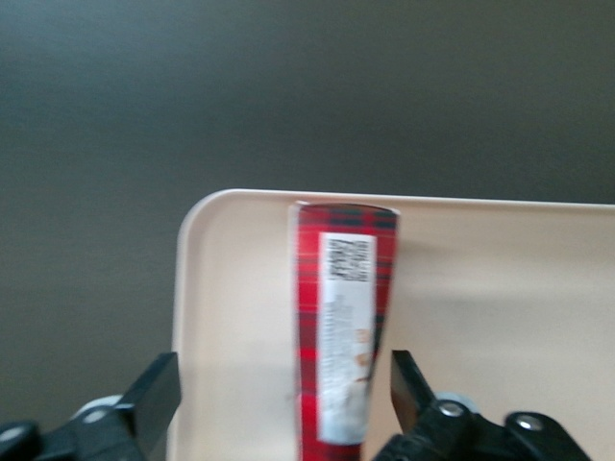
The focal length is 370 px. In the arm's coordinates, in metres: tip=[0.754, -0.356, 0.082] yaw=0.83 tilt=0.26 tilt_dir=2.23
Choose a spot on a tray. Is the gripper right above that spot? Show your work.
Tray: at (480, 288)
Spot straight below the gripper: (285, 329)
Offset right in the image ≈ 0.126 m
Offset up in the image ≈ 0.023 m
Image right, in the arm's axes = (cos(yaw), sin(yaw)) = (cos(0.83), sin(0.83)) = (0.675, 0.738)
Image up, in the arm's axes = (-sin(yaw), cos(yaw)) = (-0.738, 0.675)
Move = offset right · image right + offset up · image up = 0.126 · (0.675, 0.738) + 0.023 · (-0.738, 0.675) = (0.068, 0.109) m
New position = tip + move = (0.754, -0.356) + (0.068, 0.109) = (0.822, -0.247) m
Length of the move = √(0.068² + 0.109²) = 0.128 m
Lined up (within 0.02 m)? 0.128 ≥ 0.02, so no
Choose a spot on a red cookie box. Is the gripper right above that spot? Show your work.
Red cookie box: at (341, 327)
Spot straight below the gripper: (285, 329)
Offset right in the image ≈ 0.022 m
Offset up in the image ≈ 0.016 m
Image right, in the arm's axes = (cos(yaw), sin(yaw)) = (cos(0.83), sin(0.83)) = (0.675, 0.738)
Image up, in the arm's axes = (-sin(yaw), cos(yaw)) = (-0.738, 0.675)
Move = offset right · image right + offset up · image up = 0.022 · (0.675, 0.738) + 0.016 · (-0.738, 0.675) = (0.003, 0.027) m
New position = tip + move = (0.754, -0.356) + (0.003, 0.027) = (0.757, -0.329) m
Length of the move = √(0.003² + 0.027²) = 0.027 m
Lined up (within 0.02 m)? 0.027 ≥ 0.02, so no
